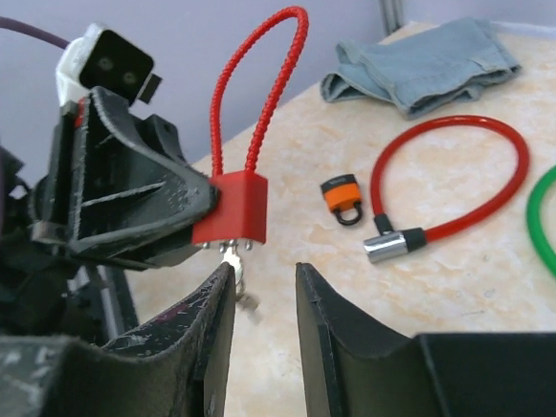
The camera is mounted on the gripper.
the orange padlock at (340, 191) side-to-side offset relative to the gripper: Right by 8 centimeters.
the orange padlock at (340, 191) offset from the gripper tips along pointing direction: 24 centimeters.
